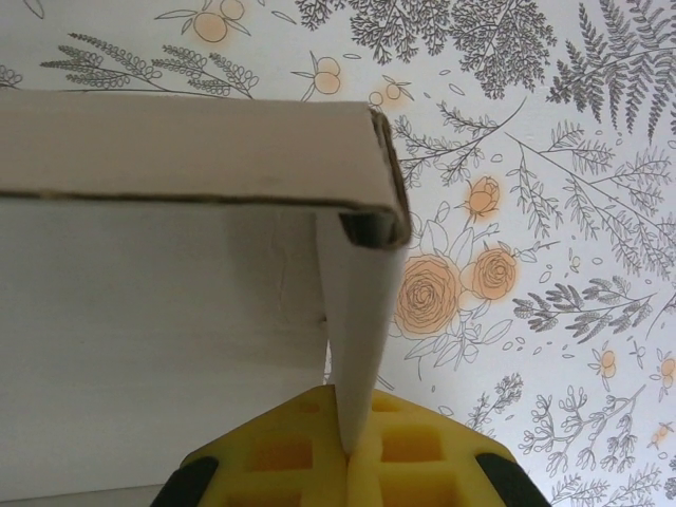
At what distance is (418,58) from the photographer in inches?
7.19

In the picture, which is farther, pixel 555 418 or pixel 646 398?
pixel 646 398

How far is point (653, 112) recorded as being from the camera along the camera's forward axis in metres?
0.24

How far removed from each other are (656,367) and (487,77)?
0.22 m

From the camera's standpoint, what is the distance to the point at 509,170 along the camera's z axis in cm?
20.6

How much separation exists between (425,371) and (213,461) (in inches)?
5.95

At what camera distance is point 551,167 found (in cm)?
21.5

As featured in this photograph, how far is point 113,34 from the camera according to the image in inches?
5.55

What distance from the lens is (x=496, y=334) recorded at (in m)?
0.21

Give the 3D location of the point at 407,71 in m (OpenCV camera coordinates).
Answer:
(0.029, -0.080, 0.181)

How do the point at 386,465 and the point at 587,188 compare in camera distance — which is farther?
the point at 587,188

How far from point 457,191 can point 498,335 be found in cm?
7.8

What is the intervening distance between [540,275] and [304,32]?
0.17 metres

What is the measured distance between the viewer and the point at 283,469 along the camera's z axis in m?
0.07

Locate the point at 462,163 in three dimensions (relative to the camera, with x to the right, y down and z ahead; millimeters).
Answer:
(57, -43, 195)

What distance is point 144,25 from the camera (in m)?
0.14

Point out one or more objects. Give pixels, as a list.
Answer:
- grey card (158, 317)

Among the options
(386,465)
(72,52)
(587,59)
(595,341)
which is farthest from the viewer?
(595,341)
